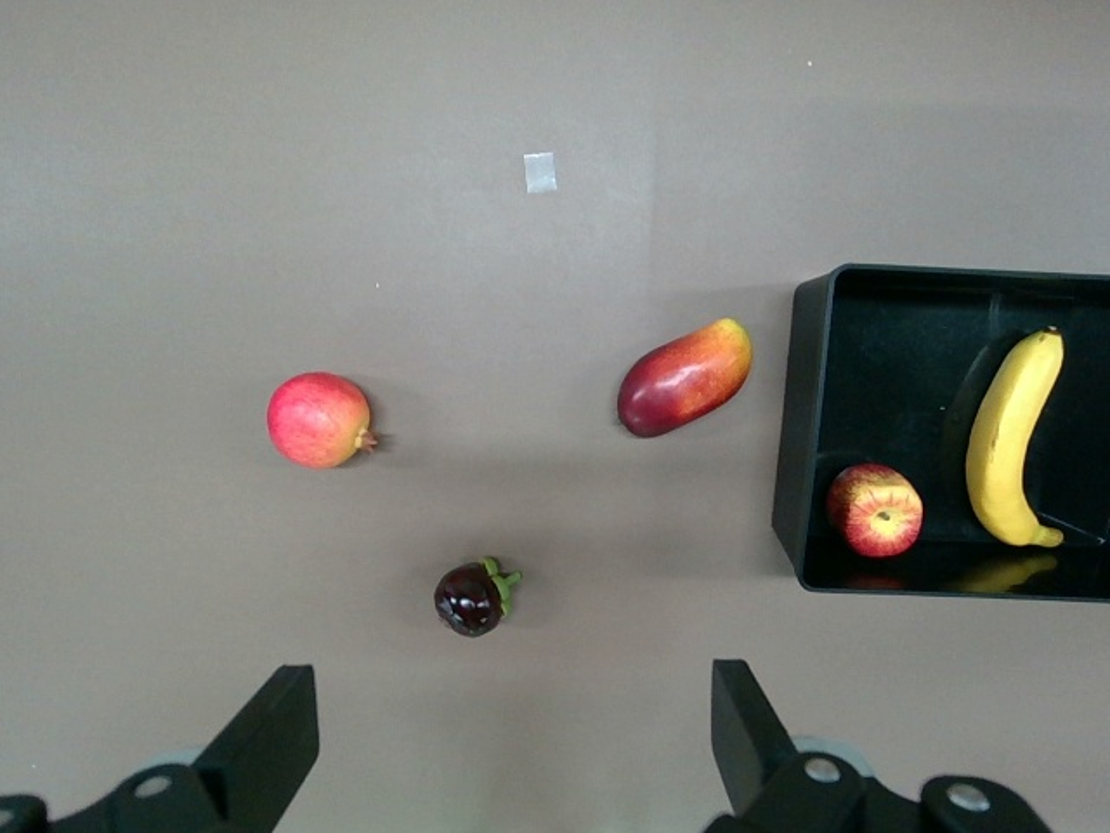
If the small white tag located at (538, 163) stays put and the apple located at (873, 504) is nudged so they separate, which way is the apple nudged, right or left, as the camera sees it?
Right.

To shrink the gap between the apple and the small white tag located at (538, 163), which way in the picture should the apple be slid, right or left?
Left.

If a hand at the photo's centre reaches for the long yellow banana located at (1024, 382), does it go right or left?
Right.

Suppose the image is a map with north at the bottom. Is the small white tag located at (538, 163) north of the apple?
No.

